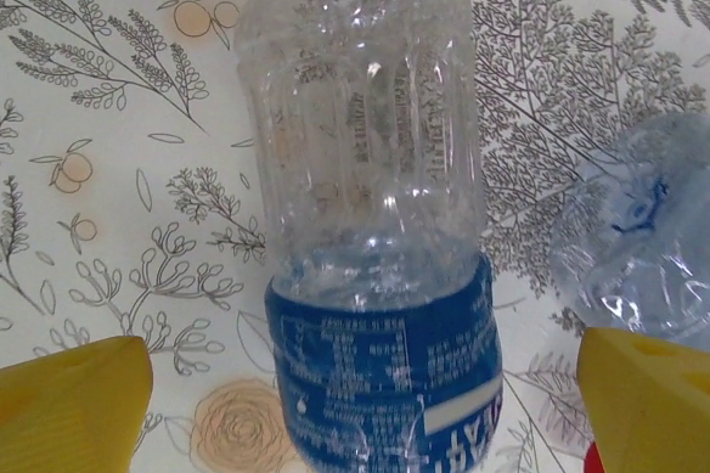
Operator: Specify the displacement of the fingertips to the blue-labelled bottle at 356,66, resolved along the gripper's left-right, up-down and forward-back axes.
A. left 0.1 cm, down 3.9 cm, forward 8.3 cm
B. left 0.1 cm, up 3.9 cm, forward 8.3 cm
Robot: B
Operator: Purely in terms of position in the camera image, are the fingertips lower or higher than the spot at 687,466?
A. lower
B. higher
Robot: B
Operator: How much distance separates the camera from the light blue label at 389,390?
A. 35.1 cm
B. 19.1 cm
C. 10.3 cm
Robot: C
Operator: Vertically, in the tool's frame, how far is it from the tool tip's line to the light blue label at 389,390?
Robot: down 1.5 cm
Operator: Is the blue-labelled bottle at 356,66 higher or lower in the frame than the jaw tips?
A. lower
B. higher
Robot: B
